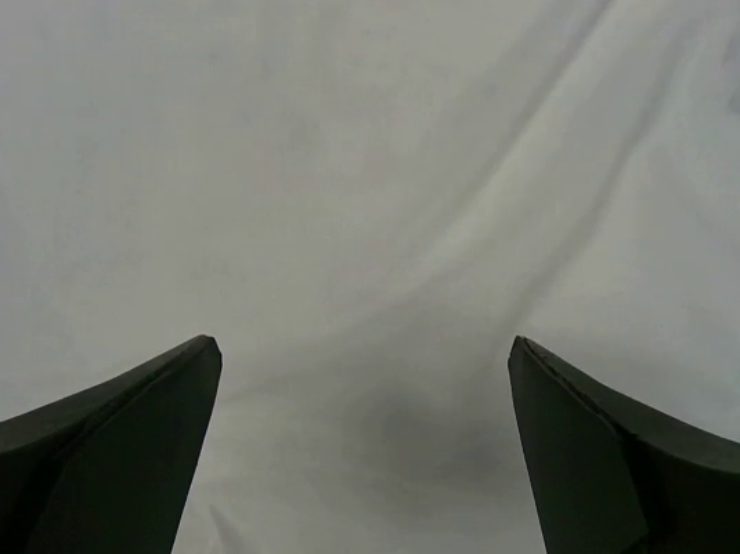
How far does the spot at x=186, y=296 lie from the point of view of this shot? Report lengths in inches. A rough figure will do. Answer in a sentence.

The camera is separated from the spot at x=186, y=296 by 11 in.

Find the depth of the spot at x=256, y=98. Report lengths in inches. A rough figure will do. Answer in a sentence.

Seen from the camera, the spot at x=256, y=98 lies at a depth of 11 in.

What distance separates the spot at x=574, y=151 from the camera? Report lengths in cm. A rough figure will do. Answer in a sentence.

Seen from the camera, the spot at x=574, y=151 lies at a depth of 25 cm.

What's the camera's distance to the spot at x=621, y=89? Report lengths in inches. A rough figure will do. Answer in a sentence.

From where the picture was taken, the spot at x=621, y=89 is about 10 in away.

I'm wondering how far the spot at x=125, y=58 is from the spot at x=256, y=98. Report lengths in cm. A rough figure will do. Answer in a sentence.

The Euclidean distance from the spot at x=256, y=98 to the spot at x=125, y=58 measures 8 cm.

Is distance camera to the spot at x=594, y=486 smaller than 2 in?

nope

